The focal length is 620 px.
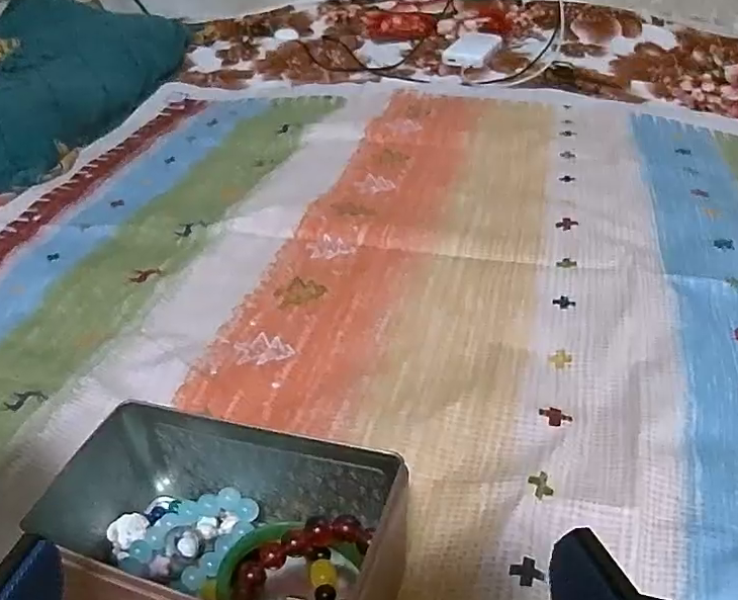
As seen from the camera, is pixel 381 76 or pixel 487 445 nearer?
pixel 487 445

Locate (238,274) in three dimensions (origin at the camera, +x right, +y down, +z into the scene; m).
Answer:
(-0.104, -0.021, 0.490)

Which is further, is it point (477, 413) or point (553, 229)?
point (553, 229)

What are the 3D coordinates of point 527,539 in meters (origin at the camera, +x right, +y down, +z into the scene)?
(0.074, 0.107, 0.263)

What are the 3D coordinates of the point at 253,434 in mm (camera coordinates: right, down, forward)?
(-50, 58, 261)

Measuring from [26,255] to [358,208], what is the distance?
0.34m

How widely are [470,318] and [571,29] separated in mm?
773

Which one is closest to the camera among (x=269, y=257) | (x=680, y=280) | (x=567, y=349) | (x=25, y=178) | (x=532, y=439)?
(x=532, y=439)

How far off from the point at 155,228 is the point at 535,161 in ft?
1.29

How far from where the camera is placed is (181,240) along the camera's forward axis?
1.791ft

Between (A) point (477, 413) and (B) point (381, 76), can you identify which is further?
(B) point (381, 76)

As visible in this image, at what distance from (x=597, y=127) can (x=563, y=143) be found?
7.6cm

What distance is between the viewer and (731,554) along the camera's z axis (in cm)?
24.7

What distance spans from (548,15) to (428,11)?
0.22 m

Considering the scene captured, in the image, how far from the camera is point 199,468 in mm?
285

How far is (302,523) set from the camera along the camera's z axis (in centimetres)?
27.3

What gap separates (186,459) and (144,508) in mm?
41

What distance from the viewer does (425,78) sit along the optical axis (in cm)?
89.8

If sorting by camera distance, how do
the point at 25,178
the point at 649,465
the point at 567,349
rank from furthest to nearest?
1. the point at 25,178
2. the point at 567,349
3. the point at 649,465

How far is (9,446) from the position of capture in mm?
335

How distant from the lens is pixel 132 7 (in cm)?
127.0

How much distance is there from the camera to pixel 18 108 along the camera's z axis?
758mm

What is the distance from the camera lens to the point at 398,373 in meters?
0.38
